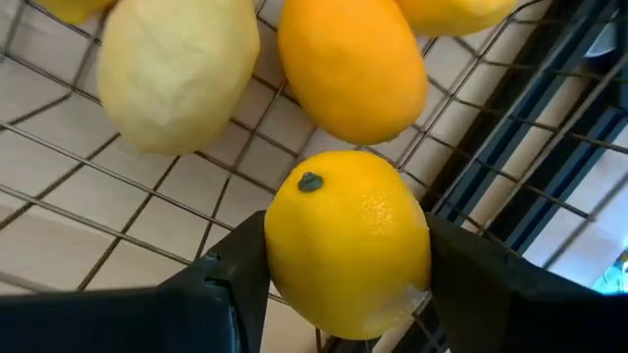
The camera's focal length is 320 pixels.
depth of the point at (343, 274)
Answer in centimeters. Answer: The camera is 8.2 centimeters from the point at (343, 274).
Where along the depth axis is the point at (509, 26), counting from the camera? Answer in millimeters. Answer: About 171 millimeters.
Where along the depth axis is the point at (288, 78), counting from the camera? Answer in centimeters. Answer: The depth is 13.3 centimeters.
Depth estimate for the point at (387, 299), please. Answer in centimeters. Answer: 8.6 centimeters from the camera.
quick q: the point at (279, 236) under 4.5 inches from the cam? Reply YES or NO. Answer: YES
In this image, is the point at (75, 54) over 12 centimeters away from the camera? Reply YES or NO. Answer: YES
